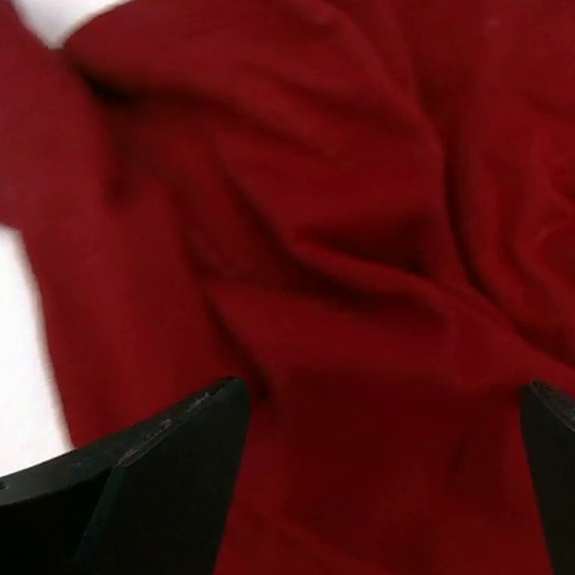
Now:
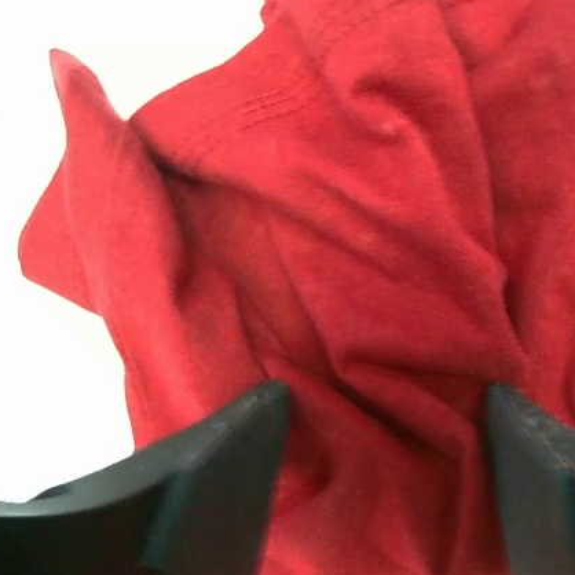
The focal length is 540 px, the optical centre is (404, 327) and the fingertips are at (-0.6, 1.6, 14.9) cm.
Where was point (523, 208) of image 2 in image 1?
[443, 93]
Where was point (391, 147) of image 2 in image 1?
[326, 38]
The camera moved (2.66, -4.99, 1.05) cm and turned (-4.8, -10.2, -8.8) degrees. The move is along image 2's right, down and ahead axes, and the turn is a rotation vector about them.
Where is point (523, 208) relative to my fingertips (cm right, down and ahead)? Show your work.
In image 1: (443, 93)
Lens distortion: small
Without the rotation = (443, 93) rotated by (4.8, 10.2, 8.8) degrees = (588, 45)
Shift in y = 45 - 208 = -163 px
Pixels from centre = 45 - 327 = -282 px
Depth = (focal length * move down - pixels from centre * move ahead) / shift = (540 * (-4.99) - (-282) * 1.05) / (-163) = (-2694.6 - (-296.1)) / (-163) = -2398.5 / (-163) = 14.7 cm
Right of the camera = (x - centre x) * depth / focal length = (523 - 404) * 14.7 / 540 = 3.2 cm
Down from the camera = (y - centre y) * depth / focal length = (208 - 327) * 14.7 / 540 = -3.2 cm
From the fingertips = (right, down, depth) - fingertips = (3.2, -3.2, 14.7) - (-0.6, 1.6, 14.9) = (3.8, -4.8, -0.2) cm
Would closing now pinch that exact spot? no
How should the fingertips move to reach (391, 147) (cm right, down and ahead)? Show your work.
In image 1: (326, 38)
Lens distortion: small
Without the rotation = (326, 38) rotated by (4.8, 10.2, 8.8) degrees = (472, -24)
Shift in y = -24 - 147 = -171 px
Pixels from centre = -24 - 327 = -351 px
Depth = (focal length * move down - pixels from centre * move ahead) / shift = (540 * (-4.99) - (-351) * 1.05) / (-171) = (-2694.6 - (-368.55)) / (-171) = -2326.05 / (-171) = 13.6 cm
Right of the camera = (x - centre x) * depth / focal length = (391 - 404) * 13.6 / 540 = -0.3 cm
Down from the camera = (y - centre y) * depth / focal length = (147 - 327) * 13.6 / 540 = -4.5 cm
From the fingertips = (right, down, depth) - fingertips = (-0.3, -4.5, 13.6) - (-0.6, 1.6, 14.9) = (0.3, -6.1, -1.3) cm
Would closing now pinch that exact spot? no
